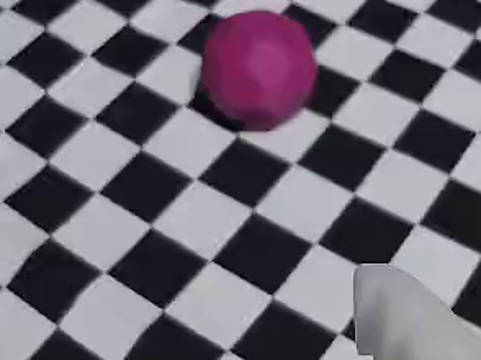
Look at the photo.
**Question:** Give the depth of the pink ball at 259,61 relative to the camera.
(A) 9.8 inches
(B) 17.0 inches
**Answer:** (A)

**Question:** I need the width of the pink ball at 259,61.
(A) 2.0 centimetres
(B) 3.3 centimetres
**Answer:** (B)

